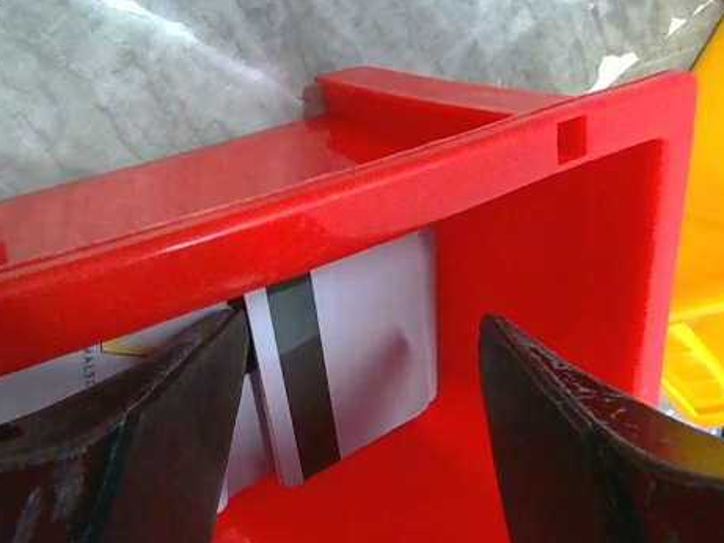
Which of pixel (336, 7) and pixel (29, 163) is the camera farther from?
pixel (336, 7)
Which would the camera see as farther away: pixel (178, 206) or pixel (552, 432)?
pixel (178, 206)
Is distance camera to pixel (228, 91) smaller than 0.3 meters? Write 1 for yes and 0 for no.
1
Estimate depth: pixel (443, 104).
0.121 meters
